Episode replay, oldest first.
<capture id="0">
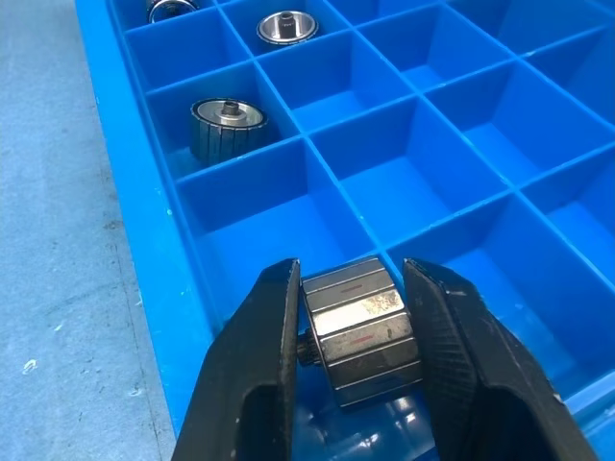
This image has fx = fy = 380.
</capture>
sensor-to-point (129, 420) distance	12.1 cm
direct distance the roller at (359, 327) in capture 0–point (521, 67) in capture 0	13.6 cm
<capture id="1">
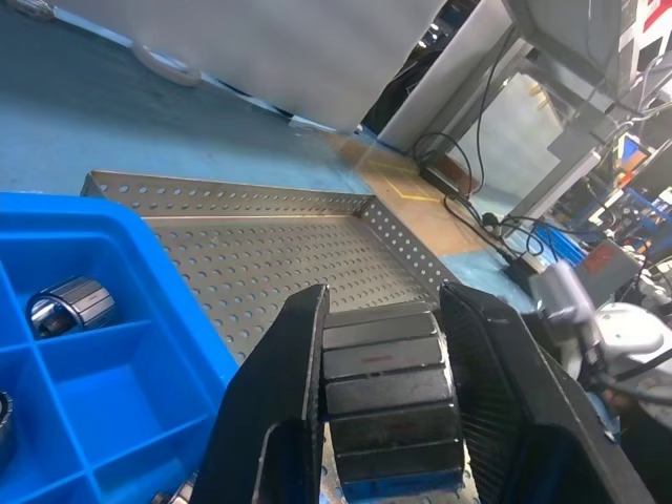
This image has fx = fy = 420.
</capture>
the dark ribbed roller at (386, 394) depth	7.5 cm
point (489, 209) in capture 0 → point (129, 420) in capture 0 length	13.5 cm
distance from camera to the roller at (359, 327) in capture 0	8.5 cm
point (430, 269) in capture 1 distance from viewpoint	53.7 cm
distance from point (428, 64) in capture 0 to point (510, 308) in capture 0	13.3 cm
